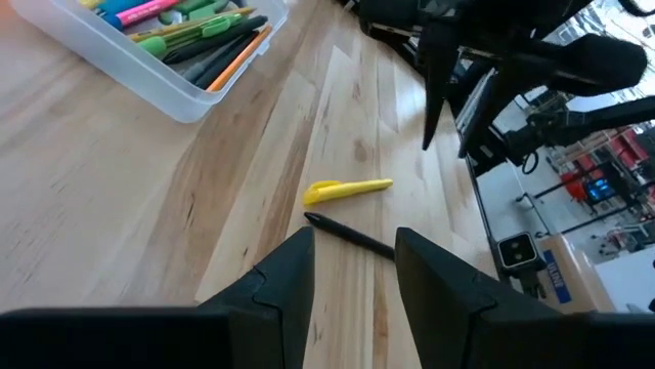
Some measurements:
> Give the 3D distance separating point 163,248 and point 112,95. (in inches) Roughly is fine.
about 4 in
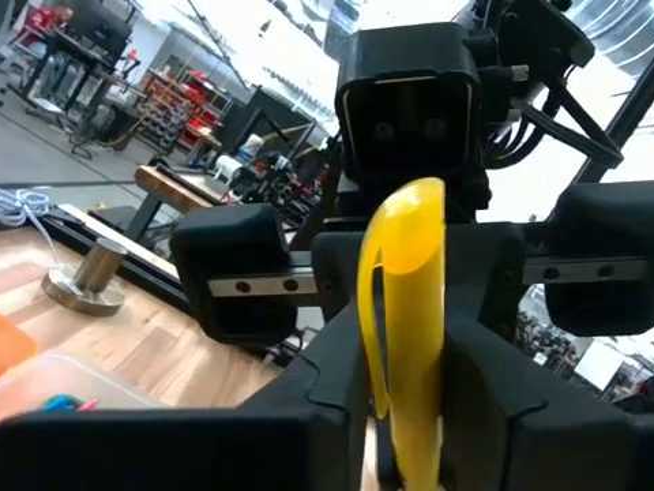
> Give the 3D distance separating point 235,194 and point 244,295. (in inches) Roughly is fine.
about 83 in
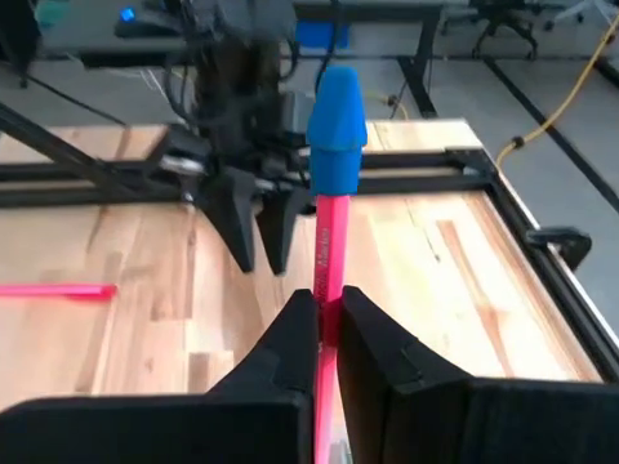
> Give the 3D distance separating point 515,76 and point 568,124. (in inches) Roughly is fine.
about 22 in
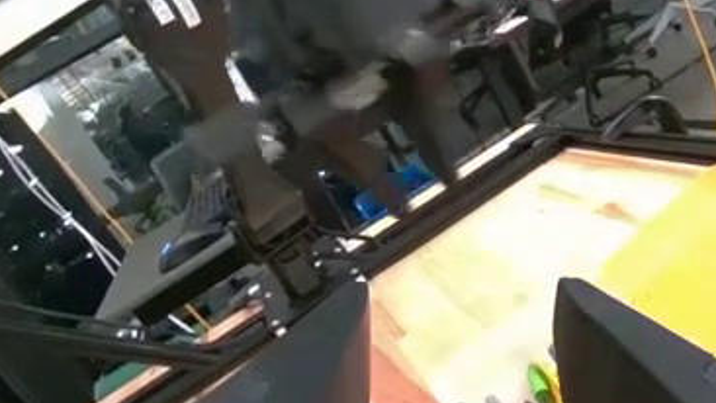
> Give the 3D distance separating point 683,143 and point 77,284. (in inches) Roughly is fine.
about 140 in
